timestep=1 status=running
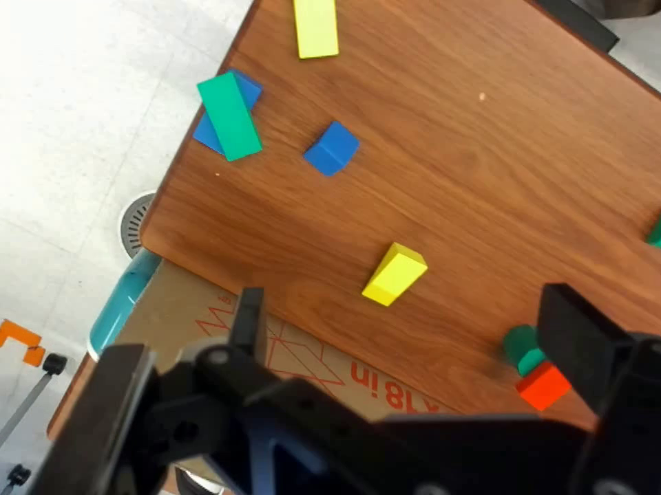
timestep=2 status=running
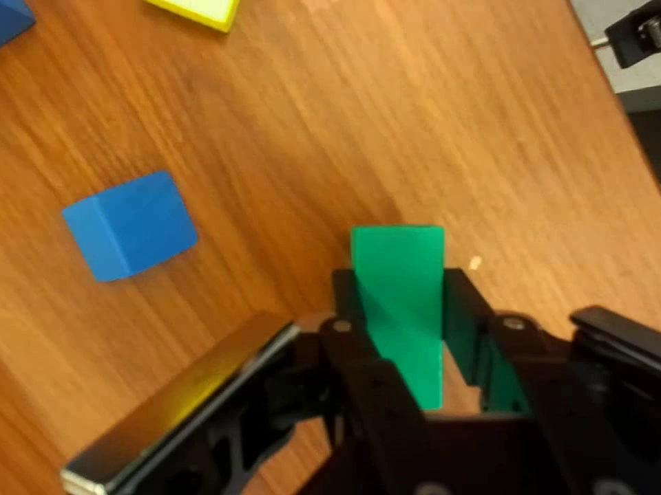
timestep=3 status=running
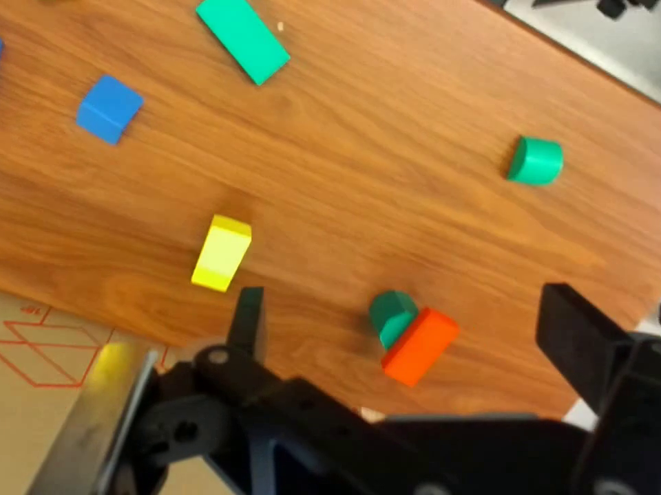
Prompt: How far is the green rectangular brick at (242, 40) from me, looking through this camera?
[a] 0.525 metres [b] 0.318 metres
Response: b

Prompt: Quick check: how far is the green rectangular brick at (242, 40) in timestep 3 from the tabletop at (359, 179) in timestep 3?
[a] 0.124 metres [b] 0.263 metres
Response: a

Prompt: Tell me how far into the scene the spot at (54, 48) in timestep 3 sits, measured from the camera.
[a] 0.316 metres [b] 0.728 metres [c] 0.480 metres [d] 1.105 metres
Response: a

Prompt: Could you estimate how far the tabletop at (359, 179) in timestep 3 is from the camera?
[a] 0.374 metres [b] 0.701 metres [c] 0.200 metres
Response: a

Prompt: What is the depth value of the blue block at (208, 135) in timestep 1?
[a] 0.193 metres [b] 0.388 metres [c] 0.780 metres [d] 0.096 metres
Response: b

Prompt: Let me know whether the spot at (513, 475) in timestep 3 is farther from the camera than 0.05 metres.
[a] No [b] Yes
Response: b

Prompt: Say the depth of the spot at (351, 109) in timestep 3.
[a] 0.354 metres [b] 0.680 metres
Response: a

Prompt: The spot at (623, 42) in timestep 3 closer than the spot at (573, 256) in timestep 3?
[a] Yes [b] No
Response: b

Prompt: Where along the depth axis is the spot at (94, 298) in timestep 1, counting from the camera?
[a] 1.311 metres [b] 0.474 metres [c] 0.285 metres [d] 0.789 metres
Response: a

